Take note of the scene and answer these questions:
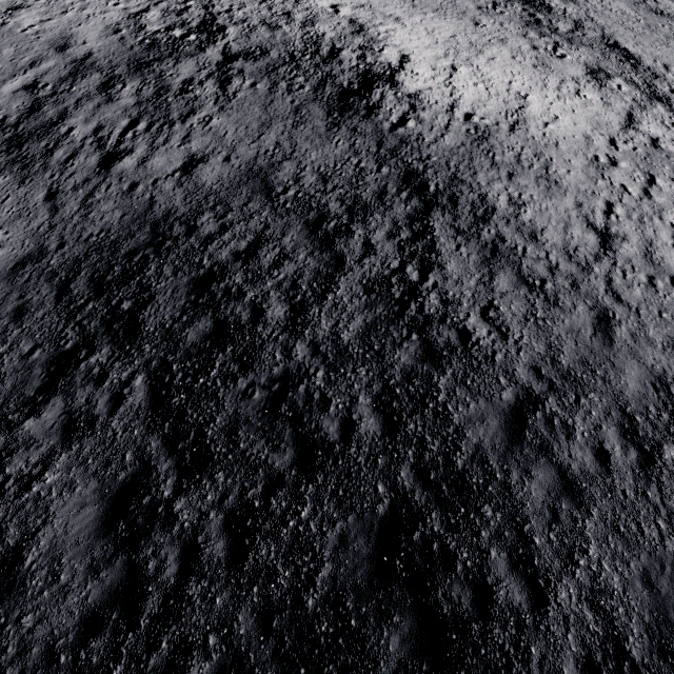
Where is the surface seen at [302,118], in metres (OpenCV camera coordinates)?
(-1.46, -9.33, 14.39)

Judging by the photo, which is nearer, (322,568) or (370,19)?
(322,568)

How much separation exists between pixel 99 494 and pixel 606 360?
12.9 meters

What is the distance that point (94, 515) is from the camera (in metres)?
7.32

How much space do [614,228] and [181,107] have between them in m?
17.6

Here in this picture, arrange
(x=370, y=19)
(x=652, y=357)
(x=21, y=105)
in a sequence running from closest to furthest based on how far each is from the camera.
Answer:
(x=652, y=357) < (x=21, y=105) < (x=370, y=19)

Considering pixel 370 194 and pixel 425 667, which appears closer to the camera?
pixel 425 667

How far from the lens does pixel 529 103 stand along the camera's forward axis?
56.1 feet

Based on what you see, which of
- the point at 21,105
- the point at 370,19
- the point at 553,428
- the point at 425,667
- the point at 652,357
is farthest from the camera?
the point at 370,19

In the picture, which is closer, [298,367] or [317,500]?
[317,500]

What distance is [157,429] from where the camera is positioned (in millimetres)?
8164

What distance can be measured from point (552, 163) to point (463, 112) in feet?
15.7

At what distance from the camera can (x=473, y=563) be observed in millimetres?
6711

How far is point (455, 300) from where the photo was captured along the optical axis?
9930 millimetres

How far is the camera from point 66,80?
14.6 meters

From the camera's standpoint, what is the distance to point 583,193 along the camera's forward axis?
1302 centimetres

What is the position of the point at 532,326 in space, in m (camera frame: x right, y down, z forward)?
(5.53, -0.28, 9.55)

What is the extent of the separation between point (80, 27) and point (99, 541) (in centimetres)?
2322

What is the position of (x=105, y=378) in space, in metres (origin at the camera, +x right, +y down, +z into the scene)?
(-6.02, 1.08, 8.77)

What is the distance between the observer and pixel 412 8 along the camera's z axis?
77.9 feet

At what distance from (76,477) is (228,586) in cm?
429

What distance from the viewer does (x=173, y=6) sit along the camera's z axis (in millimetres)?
18984

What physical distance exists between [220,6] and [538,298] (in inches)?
946
